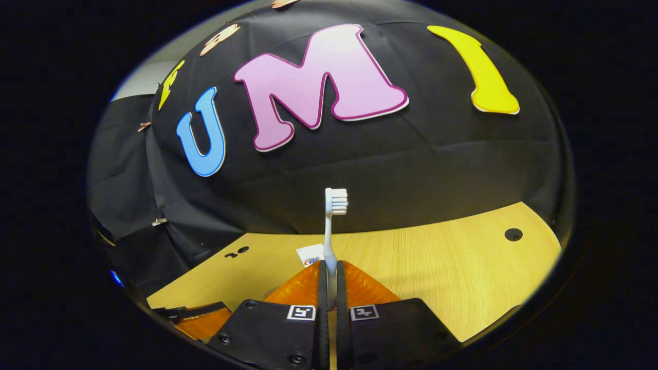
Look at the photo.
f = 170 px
Point [351, 215] is at a depth of 17 inches.
Taking depth into account, point [252, 126] and point [362, 185] are 12 inches apart.
The depth of point [329, 119] is 12 inches.
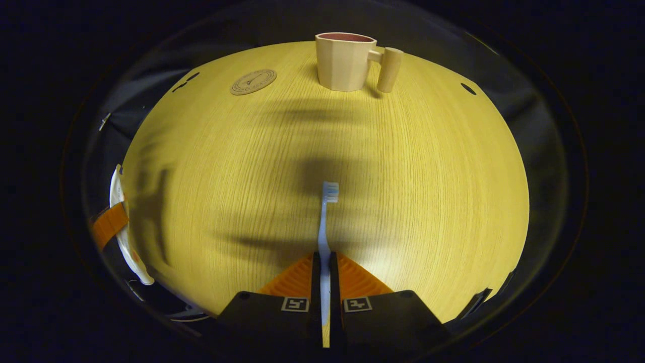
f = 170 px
The toothbrush at [324, 243] is at a depth of 6 inches.
Taking depth into account, point [340, 136] and the toothbrush at [324, 243] are 5 inches apart.
The depth of point [391, 96] is 8 inches.
